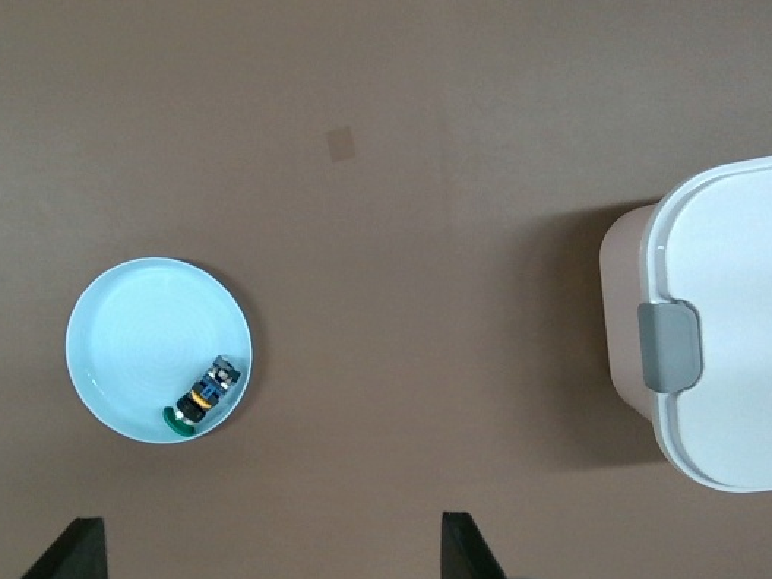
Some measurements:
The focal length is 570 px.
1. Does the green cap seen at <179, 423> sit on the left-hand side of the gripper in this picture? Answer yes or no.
Yes.
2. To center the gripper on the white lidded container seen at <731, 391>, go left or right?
Right for the white lidded container seen at <731, 391>.
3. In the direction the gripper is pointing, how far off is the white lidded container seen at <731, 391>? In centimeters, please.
That'd be 22.9 centimeters.
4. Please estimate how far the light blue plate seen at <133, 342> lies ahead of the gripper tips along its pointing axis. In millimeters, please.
Close to 405 millimeters.
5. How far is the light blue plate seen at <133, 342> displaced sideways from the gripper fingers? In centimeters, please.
17.0 centimeters to the left, roughly.
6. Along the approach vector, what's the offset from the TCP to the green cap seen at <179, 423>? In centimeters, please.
Looks like 37.8 centimeters.
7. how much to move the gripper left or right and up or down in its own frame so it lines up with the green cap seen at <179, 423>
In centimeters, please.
It's 12.0 centimeters to the left and 8.0 centimeters down in the gripper's frame.
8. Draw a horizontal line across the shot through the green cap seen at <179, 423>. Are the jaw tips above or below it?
In the shot, the jaw tips are below the green cap seen at <179, 423>.
